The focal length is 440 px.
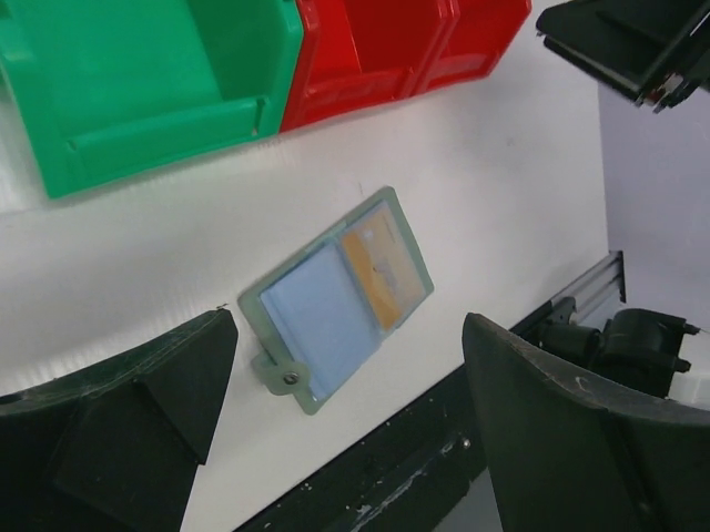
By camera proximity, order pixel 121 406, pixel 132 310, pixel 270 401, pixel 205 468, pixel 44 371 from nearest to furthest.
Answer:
pixel 121 406, pixel 44 371, pixel 132 310, pixel 205 468, pixel 270 401

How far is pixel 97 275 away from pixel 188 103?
0.105 m

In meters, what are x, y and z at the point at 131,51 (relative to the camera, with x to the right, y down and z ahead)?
(-0.118, -0.113, 0.221)

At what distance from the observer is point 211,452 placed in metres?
0.262

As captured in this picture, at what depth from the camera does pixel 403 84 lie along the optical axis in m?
0.299

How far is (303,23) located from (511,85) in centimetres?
35.1

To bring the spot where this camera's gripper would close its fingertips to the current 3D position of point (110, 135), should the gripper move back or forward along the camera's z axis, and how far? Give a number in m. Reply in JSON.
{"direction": "forward", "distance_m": 0.030}

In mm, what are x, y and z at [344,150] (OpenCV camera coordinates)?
(-11, -89, 323)

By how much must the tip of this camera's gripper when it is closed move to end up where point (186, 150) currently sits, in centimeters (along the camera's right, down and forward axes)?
(-8.2, -7.6, 6.6)

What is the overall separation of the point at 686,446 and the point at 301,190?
0.274 m

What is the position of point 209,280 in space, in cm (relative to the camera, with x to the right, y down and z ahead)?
(-8.9, 0.6, 25.7)

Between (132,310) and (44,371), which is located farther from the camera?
(132,310)

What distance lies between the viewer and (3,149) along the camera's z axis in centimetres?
19.1

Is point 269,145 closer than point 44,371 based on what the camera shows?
No

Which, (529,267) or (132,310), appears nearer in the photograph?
(132,310)

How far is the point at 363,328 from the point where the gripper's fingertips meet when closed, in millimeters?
187

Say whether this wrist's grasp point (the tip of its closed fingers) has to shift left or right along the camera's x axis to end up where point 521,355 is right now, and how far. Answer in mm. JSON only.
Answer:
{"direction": "right", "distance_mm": 42}

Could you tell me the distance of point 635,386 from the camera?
16.99 inches

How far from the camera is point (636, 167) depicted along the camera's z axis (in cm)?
67.2

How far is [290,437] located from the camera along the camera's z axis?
0.987ft

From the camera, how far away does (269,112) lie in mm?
231

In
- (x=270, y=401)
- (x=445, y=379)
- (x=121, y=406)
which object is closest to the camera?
(x=121, y=406)

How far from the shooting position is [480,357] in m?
0.123

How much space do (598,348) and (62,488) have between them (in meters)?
0.507

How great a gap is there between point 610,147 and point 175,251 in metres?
0.693

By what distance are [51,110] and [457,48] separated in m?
0.326

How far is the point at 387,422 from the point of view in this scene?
368 millimetres
